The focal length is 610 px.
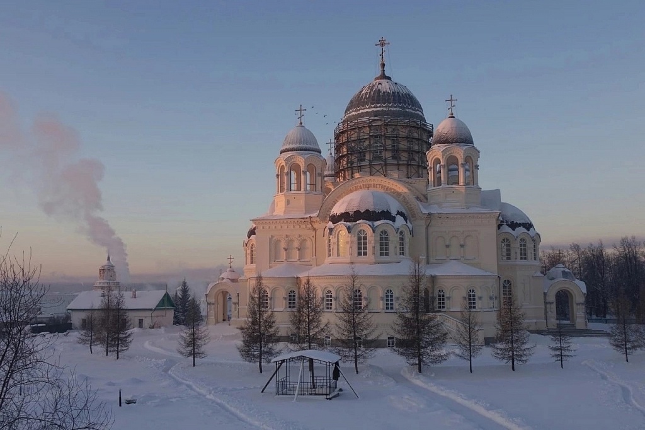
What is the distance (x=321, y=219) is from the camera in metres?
41.5

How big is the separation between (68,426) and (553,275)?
36.8 m

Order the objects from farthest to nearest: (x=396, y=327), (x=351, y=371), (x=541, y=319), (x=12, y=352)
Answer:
(x=541, y=319)
(x=396, y=327)
(x=351, y=371)
(x=12, y=352)

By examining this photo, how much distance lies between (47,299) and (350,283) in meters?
42.4

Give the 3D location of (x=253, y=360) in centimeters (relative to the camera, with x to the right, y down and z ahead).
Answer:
(-319, 674, 2841)

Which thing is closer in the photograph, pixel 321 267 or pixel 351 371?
pixel 351 371

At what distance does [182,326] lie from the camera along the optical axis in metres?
57.2

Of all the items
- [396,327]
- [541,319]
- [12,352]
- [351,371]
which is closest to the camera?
[12,352]

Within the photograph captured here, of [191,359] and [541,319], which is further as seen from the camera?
[541,319]

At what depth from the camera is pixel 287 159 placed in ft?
143

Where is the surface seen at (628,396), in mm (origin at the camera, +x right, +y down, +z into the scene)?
(11209, 6624, 22484)

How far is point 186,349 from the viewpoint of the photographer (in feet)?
107

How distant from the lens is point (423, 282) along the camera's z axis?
34.4m

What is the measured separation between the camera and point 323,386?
23.2 metres

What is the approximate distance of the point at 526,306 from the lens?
136ft

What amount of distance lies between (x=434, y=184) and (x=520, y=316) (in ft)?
48.0

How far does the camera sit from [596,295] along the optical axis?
66250 millimetres

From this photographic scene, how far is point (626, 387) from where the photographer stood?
79.6 ft

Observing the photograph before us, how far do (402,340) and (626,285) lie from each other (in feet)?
157

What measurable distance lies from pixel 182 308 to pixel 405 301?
1840 inches

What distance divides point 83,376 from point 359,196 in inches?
750

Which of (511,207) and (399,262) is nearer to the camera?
(399,262)

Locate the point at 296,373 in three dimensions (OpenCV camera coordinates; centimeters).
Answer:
(-115, 699, 2714)
